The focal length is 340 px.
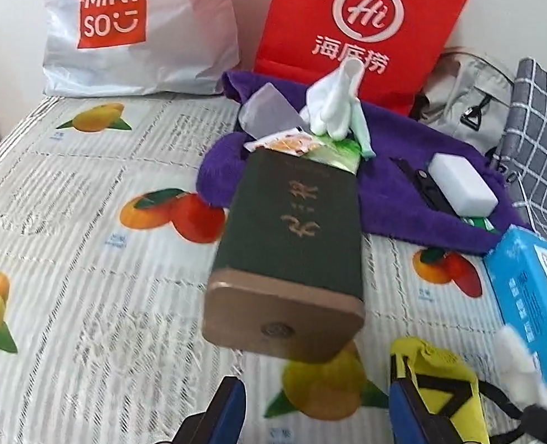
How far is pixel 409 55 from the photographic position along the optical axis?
1.278 ft

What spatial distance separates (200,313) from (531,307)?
267 millimetres

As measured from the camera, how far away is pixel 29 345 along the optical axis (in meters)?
0.160

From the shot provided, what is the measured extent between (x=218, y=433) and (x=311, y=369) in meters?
0.121

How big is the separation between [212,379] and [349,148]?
24.5 cm

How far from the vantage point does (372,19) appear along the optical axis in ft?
1.186

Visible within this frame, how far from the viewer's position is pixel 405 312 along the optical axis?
240mm

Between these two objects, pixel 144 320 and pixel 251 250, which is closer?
pixel 251 250

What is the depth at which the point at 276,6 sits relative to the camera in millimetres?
363

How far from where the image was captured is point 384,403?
18.2 cm

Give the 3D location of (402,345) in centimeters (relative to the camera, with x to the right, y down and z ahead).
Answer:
(8.7, 8.2, 20.7)

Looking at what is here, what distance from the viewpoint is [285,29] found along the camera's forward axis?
383 mm

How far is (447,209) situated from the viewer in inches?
13.60

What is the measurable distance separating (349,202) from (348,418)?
0.133m

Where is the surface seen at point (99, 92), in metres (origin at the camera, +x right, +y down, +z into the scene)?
(-0.213, -0.168, 0.361)

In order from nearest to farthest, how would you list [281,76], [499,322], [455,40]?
[499,322]
[281,76]
[455,40]

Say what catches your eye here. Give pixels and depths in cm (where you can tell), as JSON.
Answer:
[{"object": "purple towel", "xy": [412, 190], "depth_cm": 35.7}, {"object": "fruit-print cover", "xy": [44, 257], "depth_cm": 20.6}, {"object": "green box", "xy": [289, 245], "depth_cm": 17.4}, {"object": "white sponge block", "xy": [462, 184], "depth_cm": 33.1}, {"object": "crinkly white bag", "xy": [133, 6]}, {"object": "red bag", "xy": [361, 6], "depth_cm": 35.1}]
